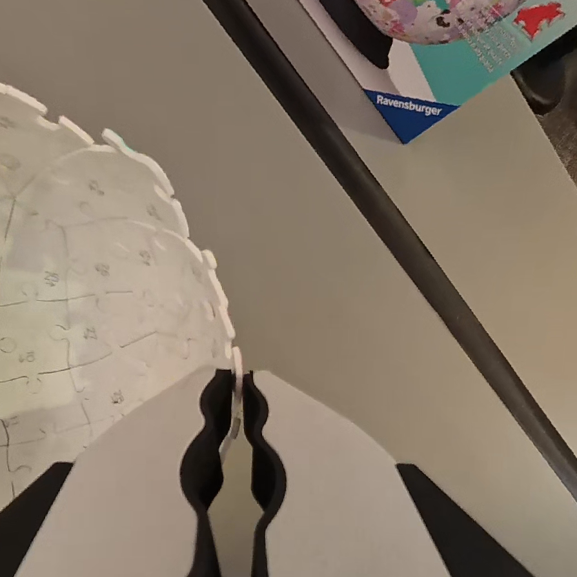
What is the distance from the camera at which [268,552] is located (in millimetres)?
70

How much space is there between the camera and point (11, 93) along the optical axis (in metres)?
0.122

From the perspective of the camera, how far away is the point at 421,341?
1.020 feet

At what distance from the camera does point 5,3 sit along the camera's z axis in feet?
0.759

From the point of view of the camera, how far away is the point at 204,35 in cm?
28.2

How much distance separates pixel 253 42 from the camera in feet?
0.976

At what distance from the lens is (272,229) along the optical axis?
274 millimetres

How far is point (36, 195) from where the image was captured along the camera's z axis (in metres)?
0.137

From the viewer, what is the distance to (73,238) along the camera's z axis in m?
0.146

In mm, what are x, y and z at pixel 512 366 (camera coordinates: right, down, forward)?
(143, 54, 349)
